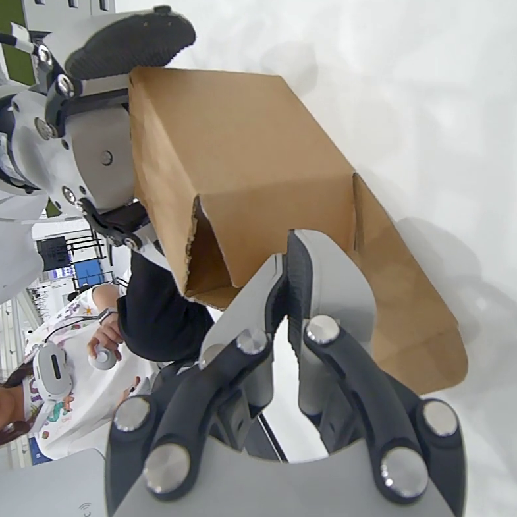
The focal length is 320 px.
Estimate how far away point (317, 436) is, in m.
0.26
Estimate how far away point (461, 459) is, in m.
0.06
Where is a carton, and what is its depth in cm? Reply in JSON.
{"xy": [233, 163], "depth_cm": 12.8}
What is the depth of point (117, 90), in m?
0.15
